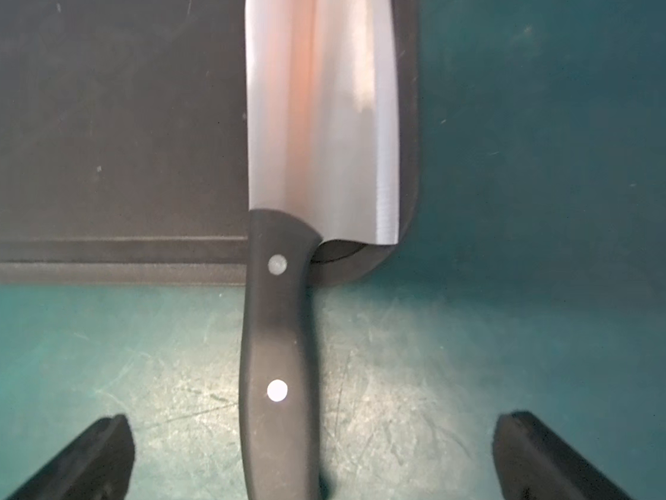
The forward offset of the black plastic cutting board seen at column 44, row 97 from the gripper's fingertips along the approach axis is 14 cm.
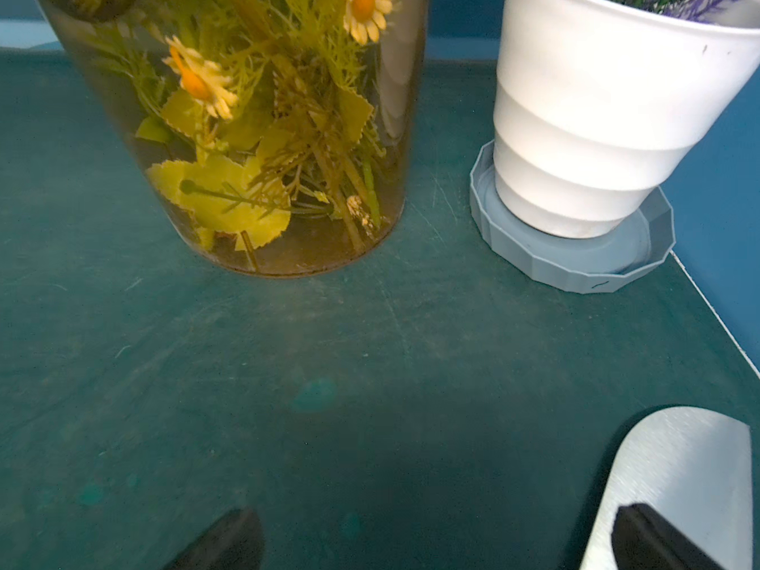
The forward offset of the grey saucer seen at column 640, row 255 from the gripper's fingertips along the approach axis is 19 cm.
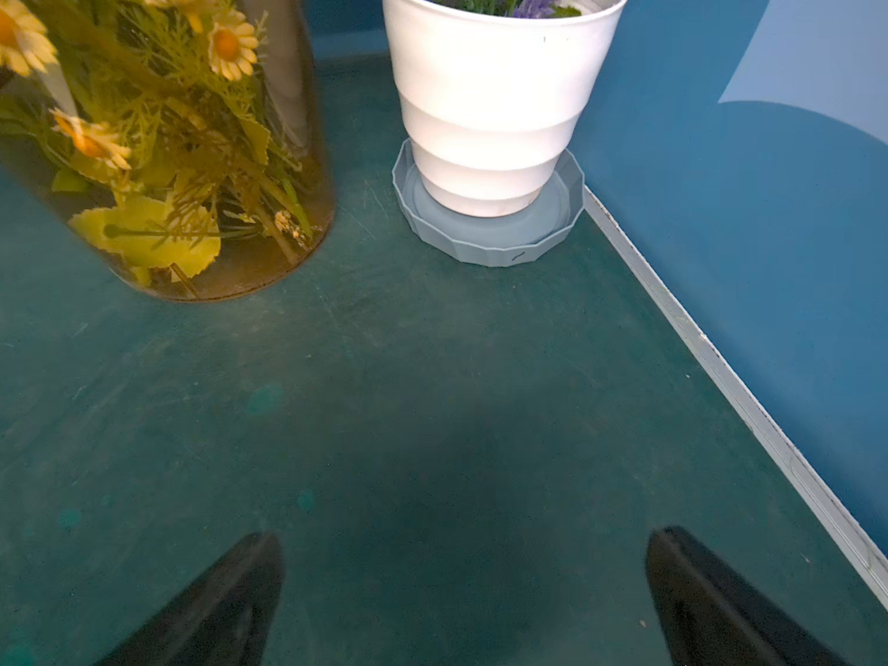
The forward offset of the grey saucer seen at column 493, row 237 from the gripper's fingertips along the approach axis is 22 cm.
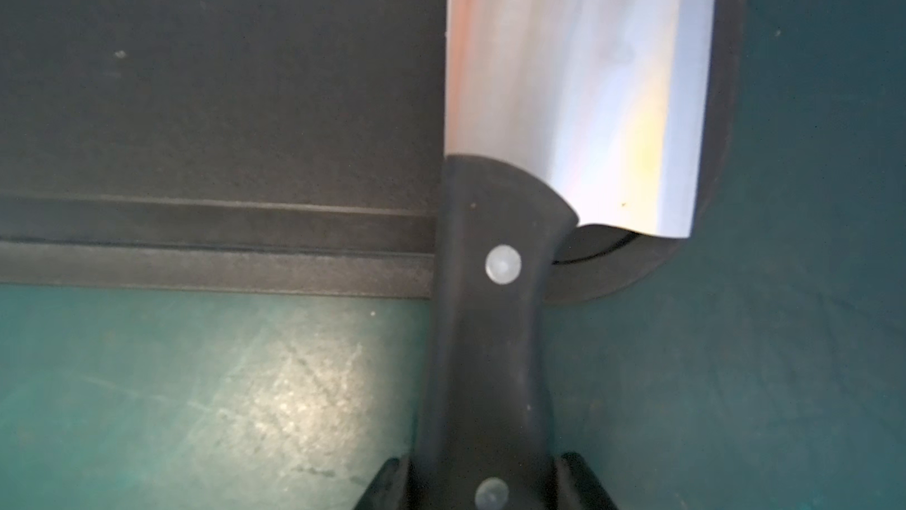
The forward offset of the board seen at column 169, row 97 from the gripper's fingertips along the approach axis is 4 cm.
